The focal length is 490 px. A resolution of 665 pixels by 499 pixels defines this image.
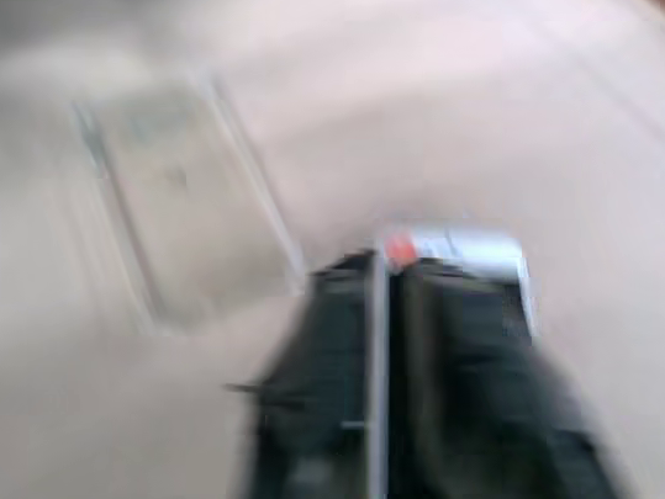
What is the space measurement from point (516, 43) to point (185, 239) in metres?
0.204

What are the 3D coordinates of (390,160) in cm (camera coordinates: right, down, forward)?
(2.6, -4.0, 21.5)

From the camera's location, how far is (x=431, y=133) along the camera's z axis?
0.224 m

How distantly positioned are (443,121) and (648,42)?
5.33 inches

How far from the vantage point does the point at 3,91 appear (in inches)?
8.93

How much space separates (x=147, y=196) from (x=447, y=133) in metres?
0.136

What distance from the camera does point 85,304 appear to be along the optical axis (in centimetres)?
18.0

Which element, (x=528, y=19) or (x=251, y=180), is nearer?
(x=251, y=180)

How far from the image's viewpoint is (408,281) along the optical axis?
0.086m

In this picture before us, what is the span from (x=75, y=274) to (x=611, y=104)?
0.844 ft

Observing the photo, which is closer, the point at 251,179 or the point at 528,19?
the point at 251,179

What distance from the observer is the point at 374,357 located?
6.5cm

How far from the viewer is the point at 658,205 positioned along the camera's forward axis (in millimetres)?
209

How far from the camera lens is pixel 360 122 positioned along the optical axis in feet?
0.740

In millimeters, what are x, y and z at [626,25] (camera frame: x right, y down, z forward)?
(166, -127, 266)

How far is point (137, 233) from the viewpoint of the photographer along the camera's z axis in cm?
19.6

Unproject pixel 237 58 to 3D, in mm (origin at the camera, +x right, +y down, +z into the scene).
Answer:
(-48, -97, 244)

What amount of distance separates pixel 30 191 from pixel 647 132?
0.924ft

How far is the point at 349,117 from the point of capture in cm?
22.7

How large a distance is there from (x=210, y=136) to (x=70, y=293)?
0.291 feet

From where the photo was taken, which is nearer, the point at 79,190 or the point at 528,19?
the point at 79,190
